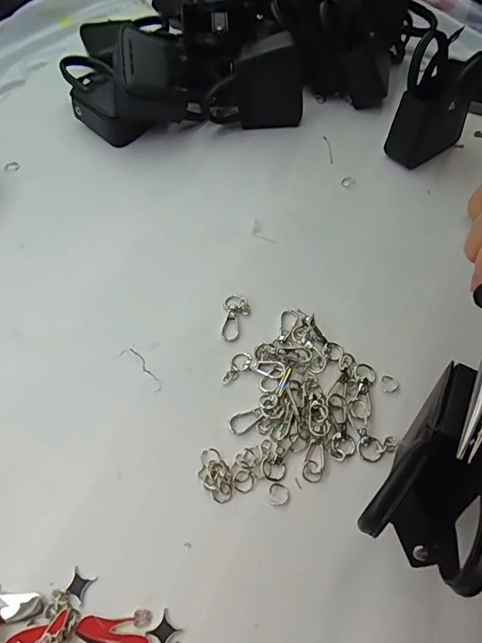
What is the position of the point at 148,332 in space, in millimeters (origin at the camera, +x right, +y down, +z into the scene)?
(-68, 8, 324)

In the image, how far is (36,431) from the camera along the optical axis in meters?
0.285

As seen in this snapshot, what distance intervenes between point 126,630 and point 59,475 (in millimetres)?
94

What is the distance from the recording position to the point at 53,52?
0.547 metres

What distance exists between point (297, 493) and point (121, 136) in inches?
14.33

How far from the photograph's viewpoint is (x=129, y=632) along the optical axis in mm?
225

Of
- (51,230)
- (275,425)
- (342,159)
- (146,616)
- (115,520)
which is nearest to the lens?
(146,616)

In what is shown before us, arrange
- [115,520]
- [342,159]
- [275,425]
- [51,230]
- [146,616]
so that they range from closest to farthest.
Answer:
[146,616] → [115,520] → [275,425] → [51,230] → [342,159]

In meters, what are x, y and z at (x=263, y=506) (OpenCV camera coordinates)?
(0.013, 0.109, 0.259)

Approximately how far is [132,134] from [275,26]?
0.184m

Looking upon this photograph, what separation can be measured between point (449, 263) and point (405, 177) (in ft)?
0.306

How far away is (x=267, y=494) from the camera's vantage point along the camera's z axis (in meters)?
0.262

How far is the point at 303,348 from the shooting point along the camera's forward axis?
1.025 ft

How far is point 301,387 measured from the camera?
0.969 feet

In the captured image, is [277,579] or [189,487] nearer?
[277,579]

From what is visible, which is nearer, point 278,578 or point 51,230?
point 278,578

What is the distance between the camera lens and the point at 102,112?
0.420 meters

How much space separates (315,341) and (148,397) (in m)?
0.122

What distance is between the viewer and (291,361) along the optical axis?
1.002ft

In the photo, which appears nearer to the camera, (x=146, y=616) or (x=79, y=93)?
(x=146, y=616)

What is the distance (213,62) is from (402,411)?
361 mm

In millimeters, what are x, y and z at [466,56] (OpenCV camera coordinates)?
(270, -317, 527)

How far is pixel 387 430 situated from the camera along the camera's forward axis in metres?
0.283
